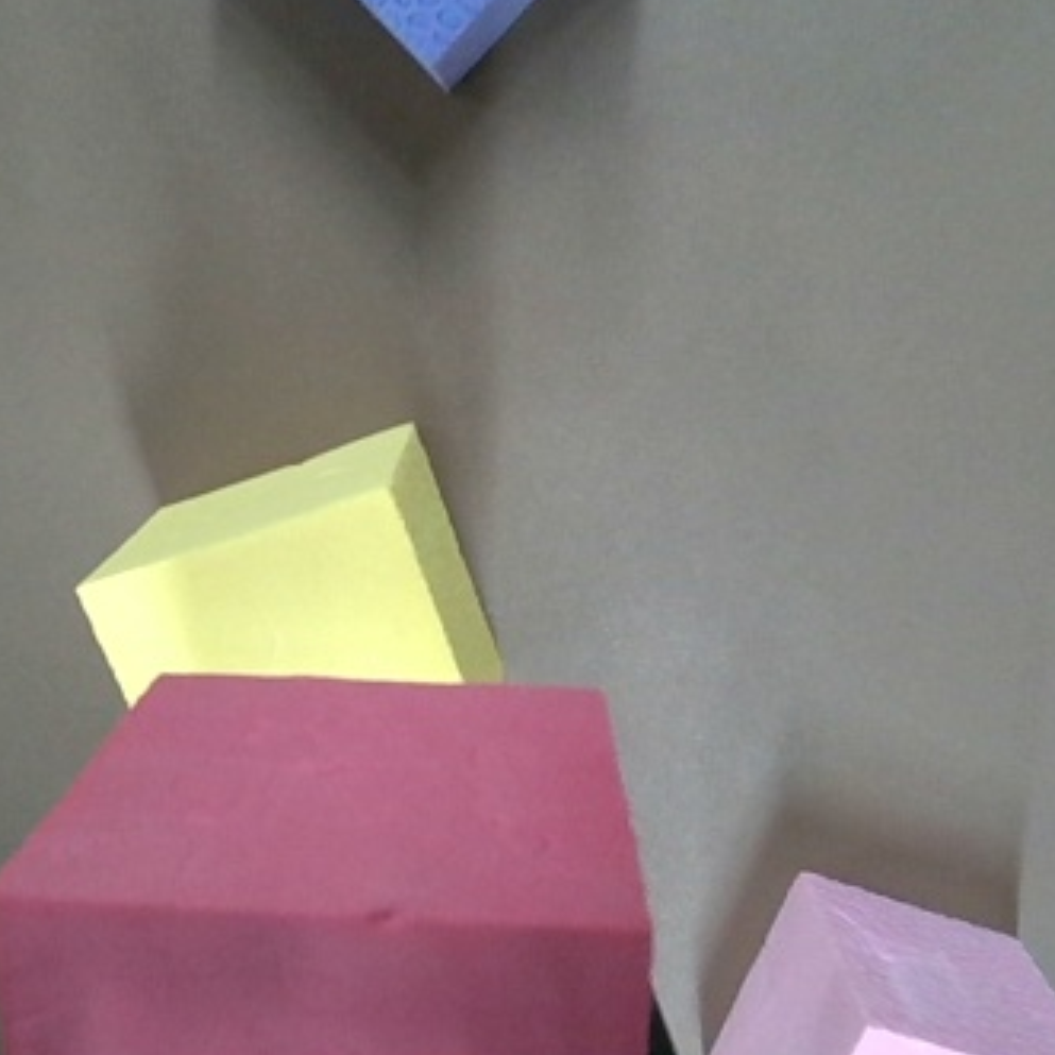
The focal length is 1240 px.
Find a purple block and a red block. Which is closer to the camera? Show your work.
Purple block: at (900, 1024), depth ≈ 25.3 cm
Red block: at (320, 938), depth ≈ 11.0 cm
Comparison: 11.0 < 25.3
Answer: red block
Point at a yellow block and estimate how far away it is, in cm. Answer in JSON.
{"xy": [320, 565], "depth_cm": 22.3}
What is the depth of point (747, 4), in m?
0.245
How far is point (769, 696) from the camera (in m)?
0.290
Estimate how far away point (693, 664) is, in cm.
28.9
